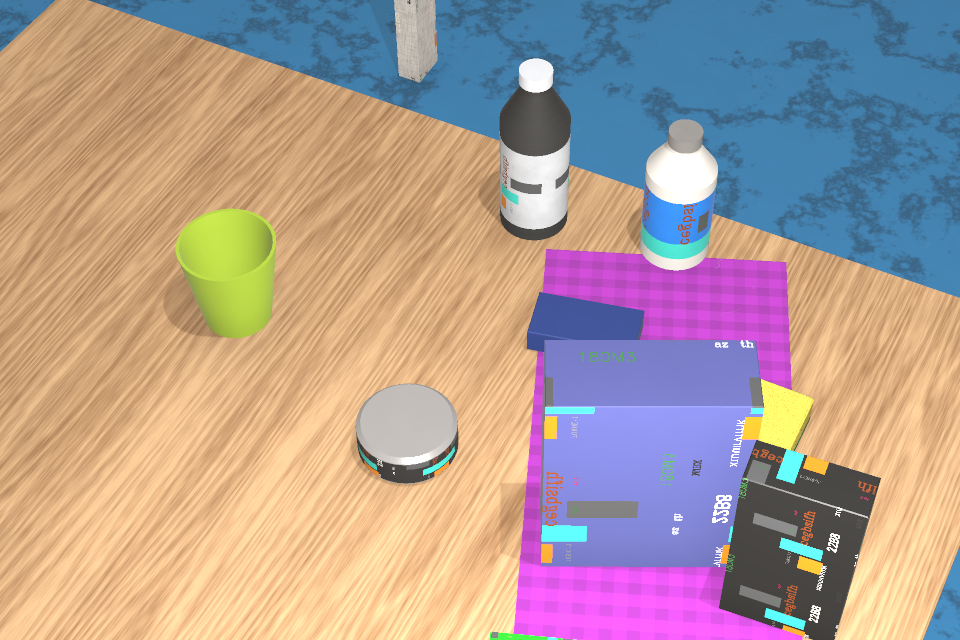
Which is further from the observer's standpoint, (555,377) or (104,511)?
(104,511)

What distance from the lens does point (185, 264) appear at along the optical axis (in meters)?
1.475

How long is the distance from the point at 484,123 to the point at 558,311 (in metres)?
1.574

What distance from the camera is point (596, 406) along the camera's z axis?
1193 millimetres

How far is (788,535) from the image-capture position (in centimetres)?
121.8

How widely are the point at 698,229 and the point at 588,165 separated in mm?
1444

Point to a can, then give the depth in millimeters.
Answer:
(407, 433), 1396 millimeters

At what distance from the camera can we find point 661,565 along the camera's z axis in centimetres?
134.5

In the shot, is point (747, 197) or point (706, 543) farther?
point (747, 197)

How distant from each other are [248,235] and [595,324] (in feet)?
1.042

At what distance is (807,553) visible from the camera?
1224 mm

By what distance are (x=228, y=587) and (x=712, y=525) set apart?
1.259ft

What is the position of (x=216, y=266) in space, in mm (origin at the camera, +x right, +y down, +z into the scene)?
(-237, -48, 1524)

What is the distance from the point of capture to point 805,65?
10.244 ft

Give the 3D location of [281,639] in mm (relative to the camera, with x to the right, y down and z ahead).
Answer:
(-153, 247, 1310)

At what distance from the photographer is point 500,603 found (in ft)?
4.359

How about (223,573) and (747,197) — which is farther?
(747,197)

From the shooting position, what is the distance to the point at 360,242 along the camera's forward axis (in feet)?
5.210
